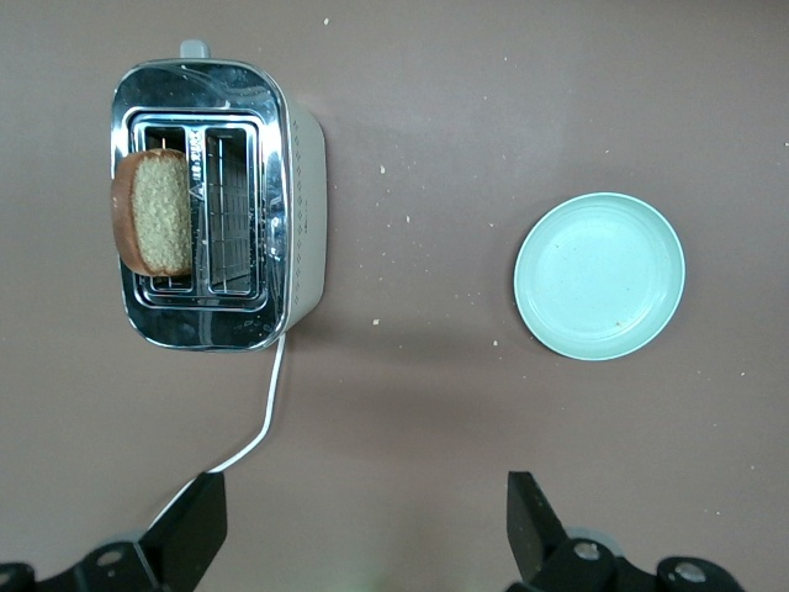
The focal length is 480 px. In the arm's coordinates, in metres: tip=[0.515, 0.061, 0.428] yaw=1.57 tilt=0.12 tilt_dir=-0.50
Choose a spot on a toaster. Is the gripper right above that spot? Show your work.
Toaster: at (250, 142)
Going straight down, the gripper lands at: (410, 283)
Error right in the picture ≈ -0.122 m
Error up in the picture ≈ 0.147 m
Picture right, in the arm's axes = (cos(yaw), sin(yaw)) = (cos(1.57), sin(1.57)) = (0.001, 1.000)
Picture up, in the arm's axes = (-sin(yaw), cos(yaw)) = (-1.000, 0.001)
Move = error right * picture right + error up * picture up = -0.122 * (0.001, 1.000) + 0.147 * (-1.000, 0.001) = (-0.147, -0.122) m
New position = tip + move = (0.515, 0.061) + (-0.147, -0.122) = (0.368, -0.061) m
Length of the move = sqrt((-0.147)^2 + (-0.122)^2) = 0.191 m
Lined up (within 0.02 m)? 0.191 >= 0.02, so no
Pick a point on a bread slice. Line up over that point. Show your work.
Bread slice: at (152, 216)
Going straight down, the gripper lands at: (410, 283)
Error right in the picture ≈ -0.199 m
Error up in the picture ≈ 0.089 m
Picture right, in the arm's axes = (cos(yaw), sin(yaw)) = (cos(1.57), sin(1.57)) = (0.001, 1.000)
Picture up, in the arm's axes = (-sin(yaw), cos(yaw)) = (-1.000, 0.001)
Move = error right * picture right + error up * picture up = -0.199 * (0.001, 1.000) + 0.089 * (-1.000, 0.001) = (-0.089, -0.199) m
New position = tip + move = (0.515, 0.061) + (-0.089, -0.199) = (0.426, -0.138) m
Length of the move = sqrt((-0.089)^2 + (-0.199)^2) = 0.218 m
Lined up before moving (within 0.02 m)? 0.218 >= 0.02, so no
